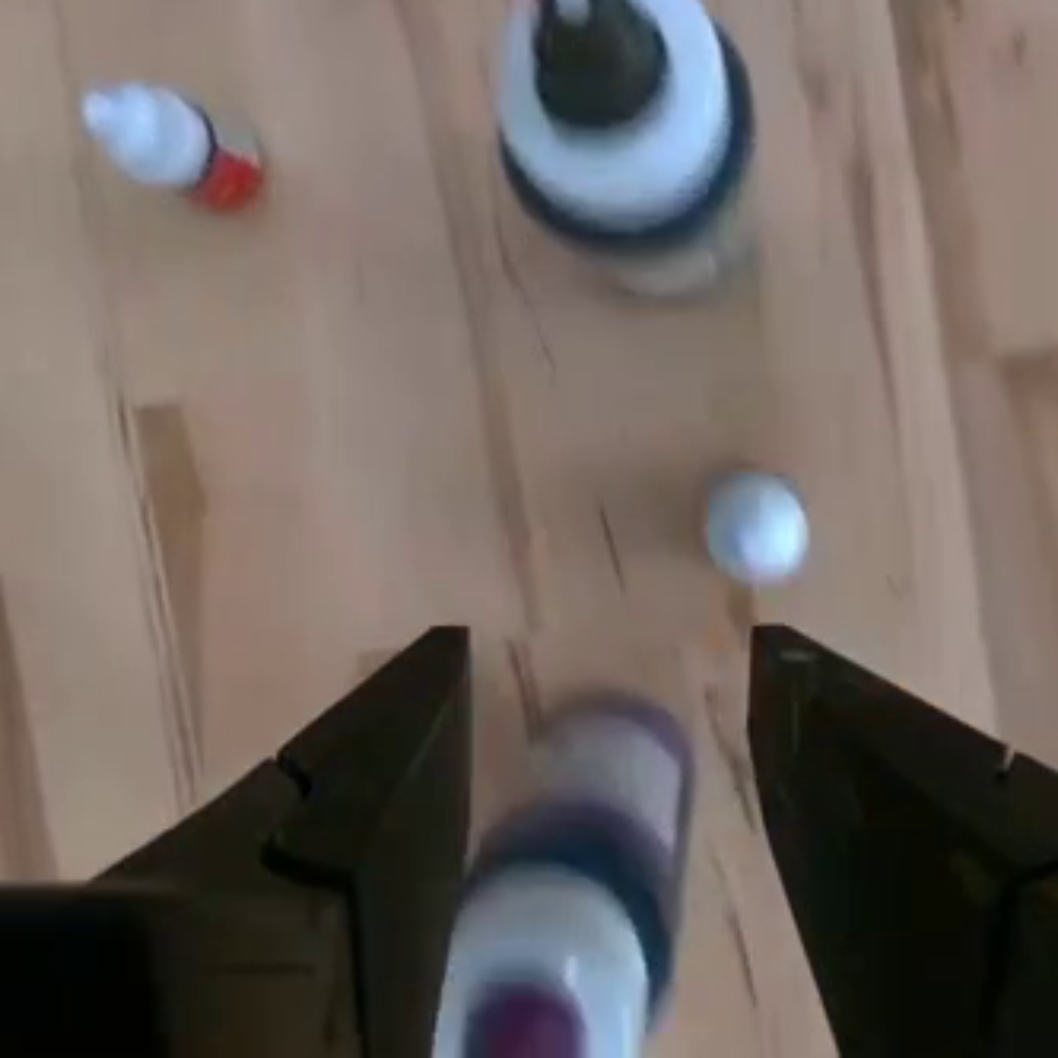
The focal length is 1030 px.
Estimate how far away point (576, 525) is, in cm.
22.0
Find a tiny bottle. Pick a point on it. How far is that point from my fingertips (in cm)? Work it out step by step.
Where the fingertips would meet: pixel (621, 664), depth: about 10.9 cm
Tiny bottle: pixel (163, 138), depth: about 19.3 cm
Forward = object depth - fingertip depth = 19.3 - 10.9 = 8.4 cm
Right of the fingertips: about -7.8 cm
Down from the fingertips: about -8.5 cm
Distance = sqrt(forward^2 + right^2 + down^2) = sqrt(8.4^2 + (-7.8)^2 + (-8.5)^2) = 14.3 cm
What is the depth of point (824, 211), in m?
0.20
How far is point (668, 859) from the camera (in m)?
0.17
